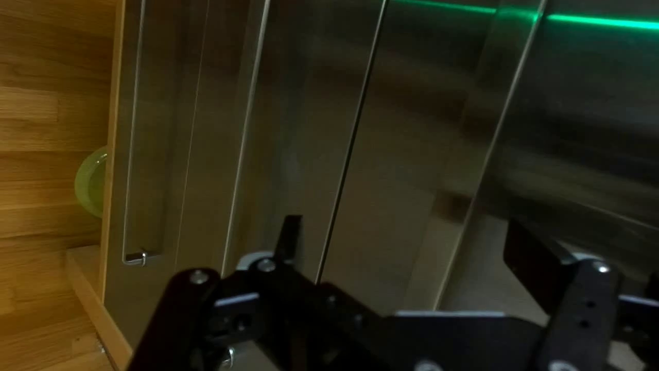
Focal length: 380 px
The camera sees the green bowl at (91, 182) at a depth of 0.775 m.
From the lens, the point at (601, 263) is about 0.116 m away.
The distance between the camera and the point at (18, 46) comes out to 0.629 m.
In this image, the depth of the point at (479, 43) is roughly 0.198 m.
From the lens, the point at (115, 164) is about 0.578 m away.
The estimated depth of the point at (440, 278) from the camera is 0.199 m.
